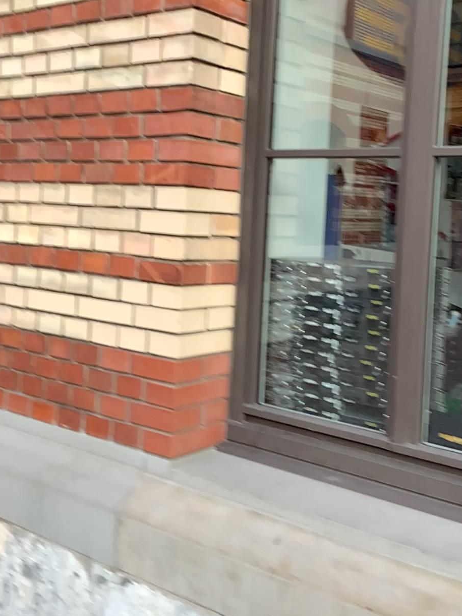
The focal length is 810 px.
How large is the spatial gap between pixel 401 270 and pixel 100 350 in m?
0.94

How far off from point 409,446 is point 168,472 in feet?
2.19

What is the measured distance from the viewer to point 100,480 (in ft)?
7.93

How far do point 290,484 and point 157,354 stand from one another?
53 cm

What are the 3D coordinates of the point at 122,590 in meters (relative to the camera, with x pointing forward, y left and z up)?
(2.35, 0.30, -0.78)

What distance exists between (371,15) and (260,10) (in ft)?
5.65

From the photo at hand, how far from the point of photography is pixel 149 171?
237cm

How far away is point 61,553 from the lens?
100.0 inches

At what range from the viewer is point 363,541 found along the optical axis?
1.91 metres

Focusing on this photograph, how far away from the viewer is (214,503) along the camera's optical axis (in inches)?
85.3

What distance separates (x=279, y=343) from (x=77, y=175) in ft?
2.69

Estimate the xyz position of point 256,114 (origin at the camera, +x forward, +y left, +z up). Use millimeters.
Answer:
(2328, -75, 566)

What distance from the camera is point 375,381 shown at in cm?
237

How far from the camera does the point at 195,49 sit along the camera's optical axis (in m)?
2.28

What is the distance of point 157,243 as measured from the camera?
2.38m

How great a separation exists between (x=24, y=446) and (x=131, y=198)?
875 mm

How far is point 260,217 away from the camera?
241 centimetres

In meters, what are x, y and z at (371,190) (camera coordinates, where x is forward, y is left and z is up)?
(3.97, -0.70, 0.58)

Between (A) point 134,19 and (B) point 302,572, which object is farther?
(A) point 134,19
